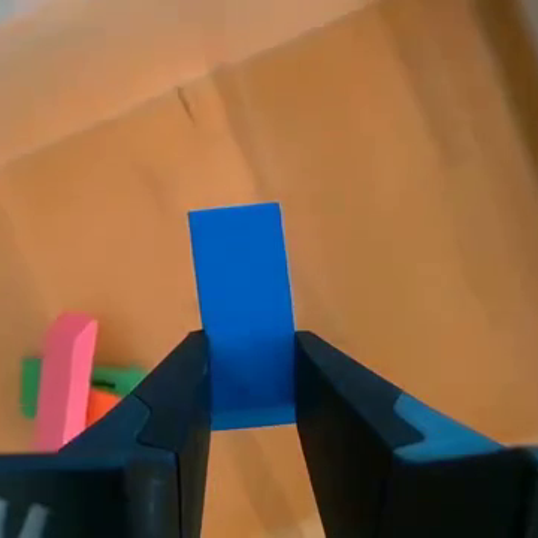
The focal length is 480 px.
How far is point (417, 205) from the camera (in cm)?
17.5
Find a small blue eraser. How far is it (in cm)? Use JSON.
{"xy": [239, 256], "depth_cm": 10.0}
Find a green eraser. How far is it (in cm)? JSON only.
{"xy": [30, 360], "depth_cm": 18.0}
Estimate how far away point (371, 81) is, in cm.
17.3
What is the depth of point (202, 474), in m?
0.084
